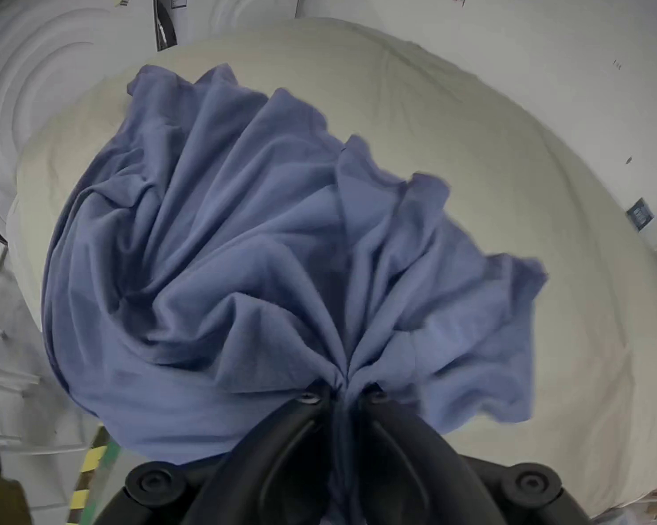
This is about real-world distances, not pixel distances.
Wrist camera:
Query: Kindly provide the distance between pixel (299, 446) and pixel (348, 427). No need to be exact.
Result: 3 cm
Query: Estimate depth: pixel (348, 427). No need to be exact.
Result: 9 cm
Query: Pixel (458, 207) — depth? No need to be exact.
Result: 23 cm
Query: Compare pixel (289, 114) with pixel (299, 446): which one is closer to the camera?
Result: Pixel (299, 446)
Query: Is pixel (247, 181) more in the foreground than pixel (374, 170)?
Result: Yes
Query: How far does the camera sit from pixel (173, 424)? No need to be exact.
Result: 10 cm
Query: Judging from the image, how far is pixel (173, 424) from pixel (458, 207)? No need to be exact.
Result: 28 cm
